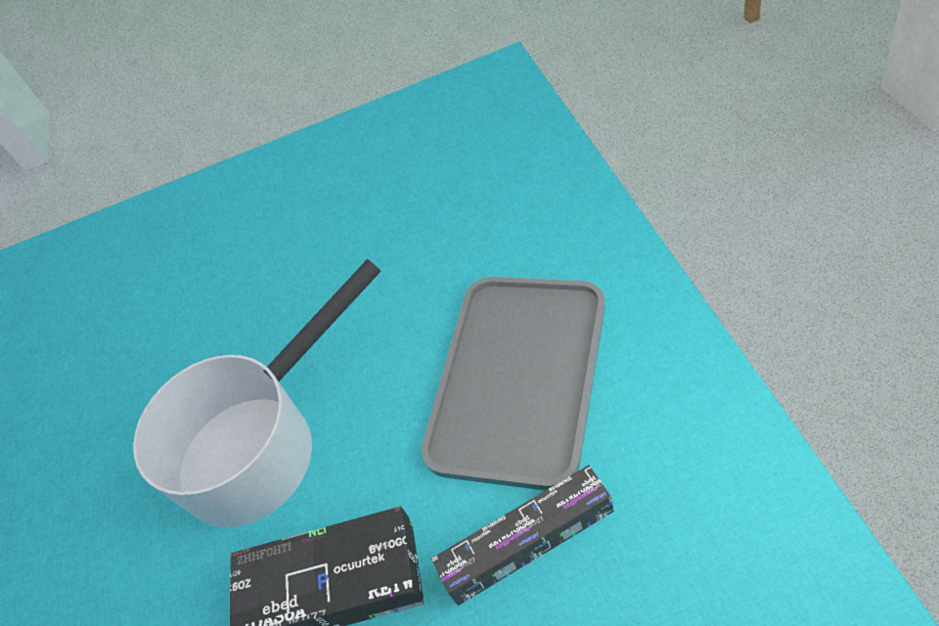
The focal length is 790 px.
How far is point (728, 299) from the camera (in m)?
1.737
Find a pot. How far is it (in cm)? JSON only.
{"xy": [234, 427], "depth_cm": 95.9}
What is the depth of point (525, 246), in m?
1.035
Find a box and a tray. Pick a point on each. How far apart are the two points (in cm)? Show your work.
Box: at (522, 535), depth ≈ 76.3 cm
Tray: at (516, 382), depth ≈ 91.1 cm
Gap in the image plane ≈ 13.4 cm
Depth gap = 91.1 − 76.3 = 14.8 cm
Distance = √(gap in the image plane² + depth gap²) = √(13.4² + 14.8²) = 20.0 cm
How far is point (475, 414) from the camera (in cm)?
89.8
